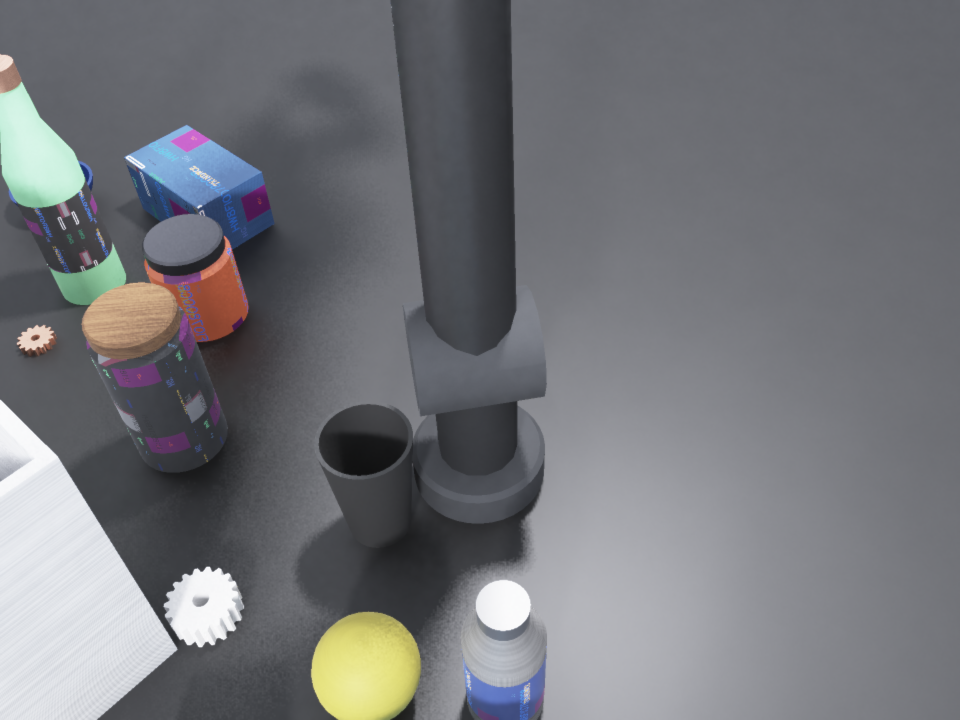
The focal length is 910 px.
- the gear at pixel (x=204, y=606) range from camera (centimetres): 62
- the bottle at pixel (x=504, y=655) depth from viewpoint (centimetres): 51
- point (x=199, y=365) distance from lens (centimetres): 68
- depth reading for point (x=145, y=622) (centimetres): 58
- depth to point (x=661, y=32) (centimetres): 117
